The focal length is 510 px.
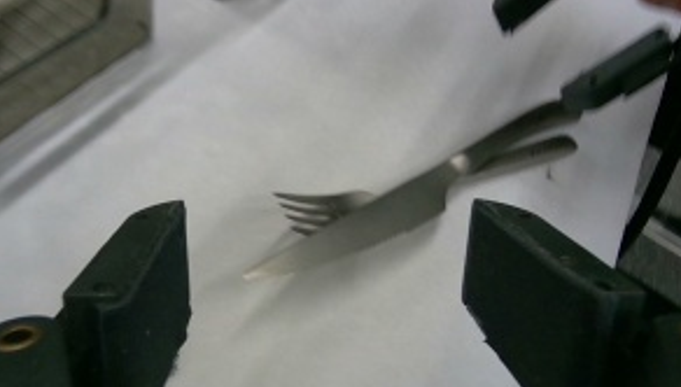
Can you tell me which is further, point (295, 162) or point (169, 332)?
point (295, 162)

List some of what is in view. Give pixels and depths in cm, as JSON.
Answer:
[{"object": "fork", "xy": [320, 206], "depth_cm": 22.4}]

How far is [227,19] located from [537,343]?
242 millimetres

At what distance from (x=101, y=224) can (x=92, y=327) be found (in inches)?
5.51

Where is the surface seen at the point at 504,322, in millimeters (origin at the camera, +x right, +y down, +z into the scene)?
(28, 22, 90)

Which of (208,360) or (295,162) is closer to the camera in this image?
(208,360)

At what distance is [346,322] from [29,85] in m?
0.16

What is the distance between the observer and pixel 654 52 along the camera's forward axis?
0.663ft

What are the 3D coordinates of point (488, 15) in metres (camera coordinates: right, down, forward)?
(0.096, -0.118, 0.345)

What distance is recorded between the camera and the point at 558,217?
0.27 metres

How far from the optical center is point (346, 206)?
22.6 cm

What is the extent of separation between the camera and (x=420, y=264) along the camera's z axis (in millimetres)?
224

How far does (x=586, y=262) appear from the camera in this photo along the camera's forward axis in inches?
3.09

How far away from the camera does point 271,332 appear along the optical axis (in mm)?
188

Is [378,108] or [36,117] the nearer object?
[36,117]

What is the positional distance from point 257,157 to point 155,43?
8.4cm

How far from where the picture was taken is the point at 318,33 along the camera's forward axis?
287 mm

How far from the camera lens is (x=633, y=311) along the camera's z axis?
7.1 centimetres
